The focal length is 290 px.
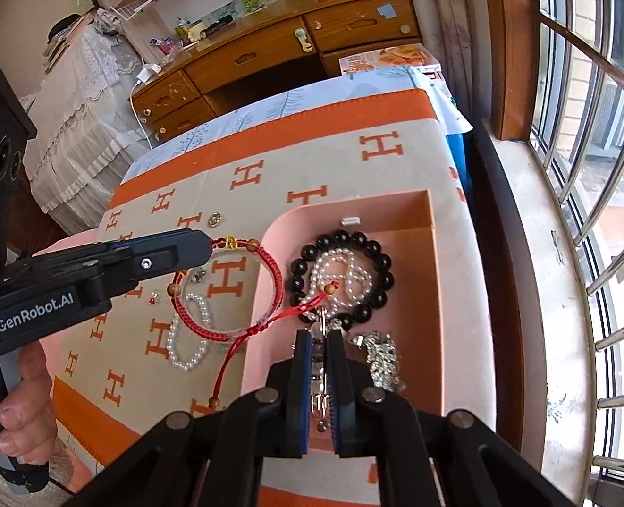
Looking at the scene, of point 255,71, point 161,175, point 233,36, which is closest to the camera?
point 161,175

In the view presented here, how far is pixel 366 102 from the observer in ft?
1.174

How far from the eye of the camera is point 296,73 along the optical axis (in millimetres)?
904

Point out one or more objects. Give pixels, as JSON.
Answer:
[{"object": "pink tray", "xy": [432, 267]}, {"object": "red cord bracelet", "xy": [269, 263]}, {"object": "white pearl strand", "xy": [345, 274]}, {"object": "black bead bracelet", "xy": [385, 263]}]

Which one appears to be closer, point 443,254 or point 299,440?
point 299,440

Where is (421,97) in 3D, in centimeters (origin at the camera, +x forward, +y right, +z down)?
(32.5, 14.4, -20.9)

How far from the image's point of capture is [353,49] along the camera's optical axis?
2.497 feet

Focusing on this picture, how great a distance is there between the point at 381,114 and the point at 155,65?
1150mm

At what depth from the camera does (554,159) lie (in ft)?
1.809

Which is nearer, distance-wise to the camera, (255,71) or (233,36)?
(233,36)

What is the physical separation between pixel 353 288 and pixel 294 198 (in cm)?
13.1

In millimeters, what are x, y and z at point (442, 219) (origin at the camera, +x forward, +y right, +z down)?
(232, 114, -30)

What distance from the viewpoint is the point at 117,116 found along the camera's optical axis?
3.368ft

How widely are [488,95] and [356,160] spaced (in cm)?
71.8

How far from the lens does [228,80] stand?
917 mm

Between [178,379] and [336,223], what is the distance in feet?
0.720

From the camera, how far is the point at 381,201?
213mm

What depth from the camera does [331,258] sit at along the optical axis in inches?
9.73
